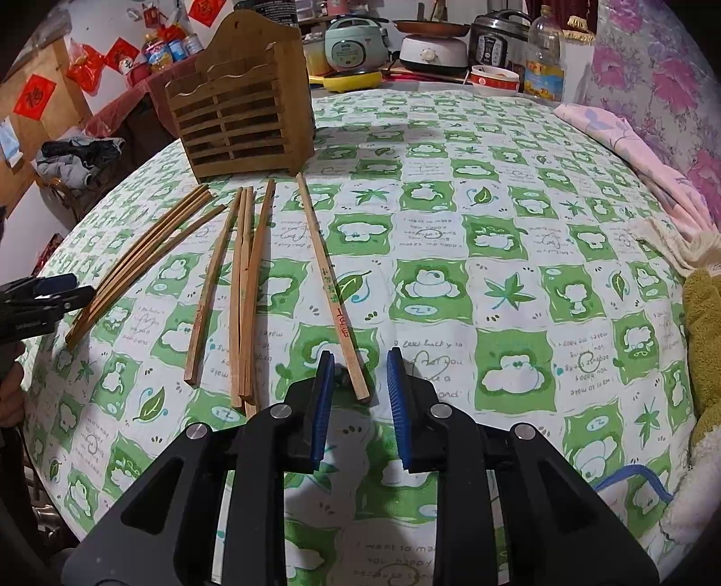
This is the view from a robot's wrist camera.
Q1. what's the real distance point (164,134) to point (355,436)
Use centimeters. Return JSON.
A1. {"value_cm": 209.5}

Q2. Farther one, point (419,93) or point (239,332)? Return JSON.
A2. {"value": "point (419,93)"}

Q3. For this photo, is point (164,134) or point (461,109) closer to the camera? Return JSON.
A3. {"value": "point (461,109)"}

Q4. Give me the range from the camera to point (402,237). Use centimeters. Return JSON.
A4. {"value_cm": 17.9}

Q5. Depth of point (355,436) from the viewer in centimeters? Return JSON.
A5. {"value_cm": 10.5}

